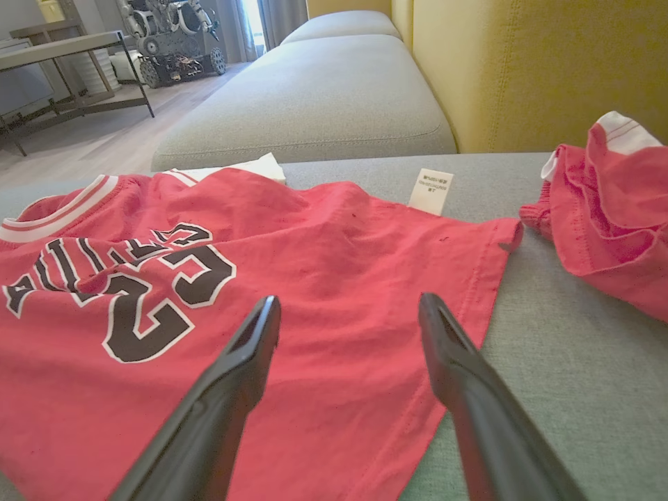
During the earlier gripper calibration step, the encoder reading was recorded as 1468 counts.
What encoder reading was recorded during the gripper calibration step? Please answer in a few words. 1468 counts
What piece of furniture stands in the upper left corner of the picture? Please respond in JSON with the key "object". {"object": "table"}
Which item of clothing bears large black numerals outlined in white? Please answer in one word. Jersey
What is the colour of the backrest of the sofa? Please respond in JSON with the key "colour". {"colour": "yellow"}
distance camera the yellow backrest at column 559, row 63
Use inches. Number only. 17.3
